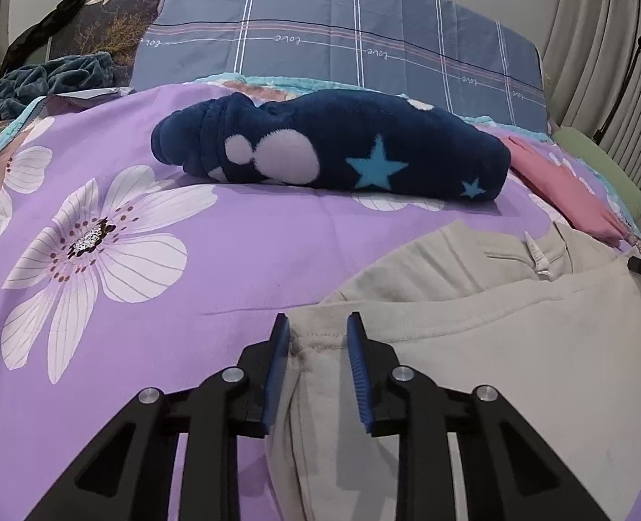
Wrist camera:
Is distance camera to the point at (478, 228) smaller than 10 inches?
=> Yep
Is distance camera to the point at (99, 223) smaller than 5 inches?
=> Nope
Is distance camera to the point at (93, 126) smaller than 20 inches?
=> Yep
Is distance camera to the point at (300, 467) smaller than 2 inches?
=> Nope
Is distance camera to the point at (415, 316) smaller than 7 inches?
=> Yep
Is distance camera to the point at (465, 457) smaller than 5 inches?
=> Yep
